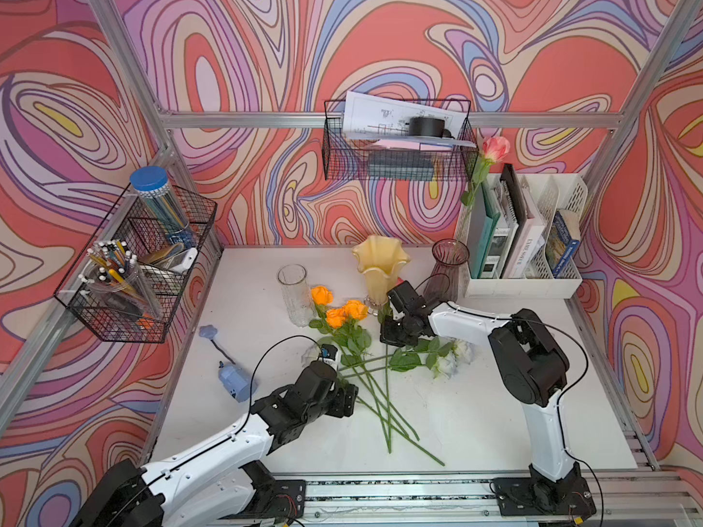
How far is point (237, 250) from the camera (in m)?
1.25
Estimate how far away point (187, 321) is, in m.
1.07
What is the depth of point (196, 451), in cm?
49.0
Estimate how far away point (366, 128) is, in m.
0.88
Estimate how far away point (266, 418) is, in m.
0.59
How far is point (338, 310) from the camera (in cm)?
100.9
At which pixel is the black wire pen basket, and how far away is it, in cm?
(130, 283), 63.1 cm
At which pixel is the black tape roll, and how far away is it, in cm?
(432, 127), 83.7 cm
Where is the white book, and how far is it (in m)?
(532, 233), 0.916 m
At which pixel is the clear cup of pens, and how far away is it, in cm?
(112, 269), 57.5 cm
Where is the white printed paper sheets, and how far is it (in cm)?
(364, 115), 86.9 cm
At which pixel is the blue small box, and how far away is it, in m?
(560, 248), 1.030 m
